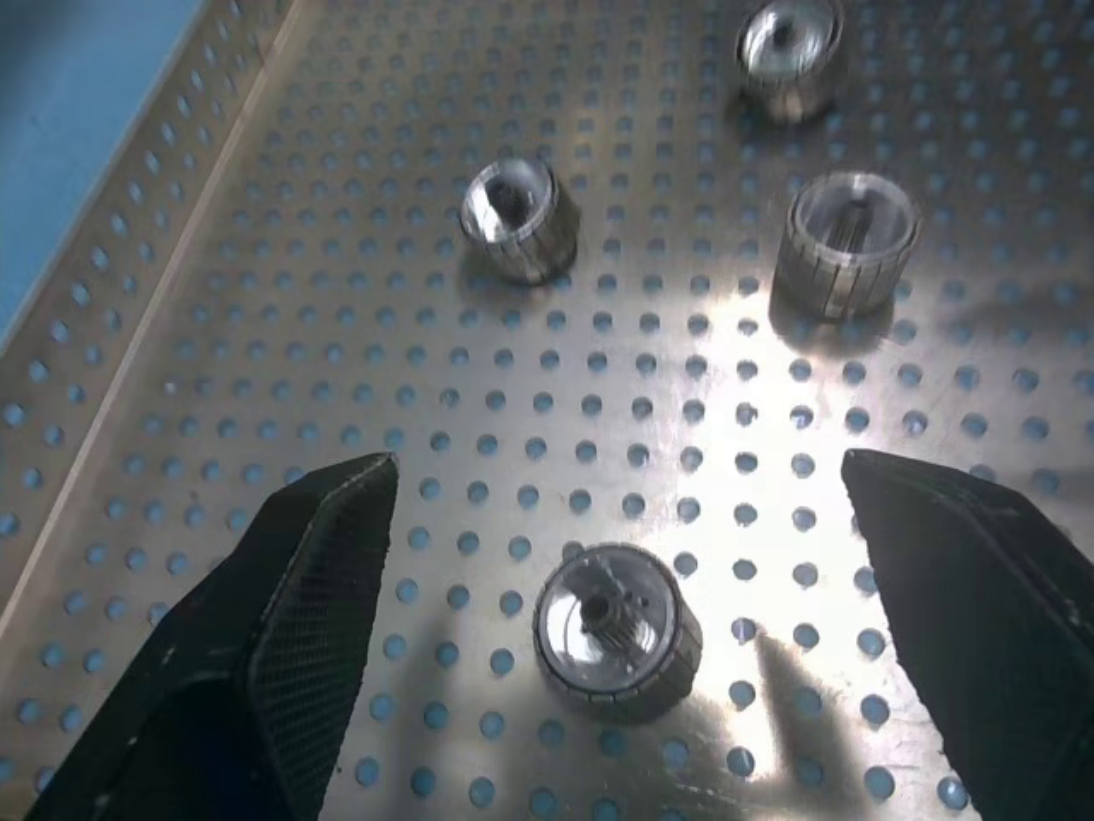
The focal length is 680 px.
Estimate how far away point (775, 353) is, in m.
0.19
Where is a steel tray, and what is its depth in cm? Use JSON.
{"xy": [515, 515], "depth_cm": 18.3}
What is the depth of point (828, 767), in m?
0.14
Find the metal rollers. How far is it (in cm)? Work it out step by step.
Pixel: (616, 631)
Endpoints: (566, 561), (666, 711)
Size in the image = √((666 − 566)² + (711 − 561)²) = 180 px
Actual size ≈ 4.1 cm
Depth = focal length × actual size ÷ size in the image = 680 × 4.1 ÷ 180 = 15.5 cm
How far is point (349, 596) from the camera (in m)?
0.08
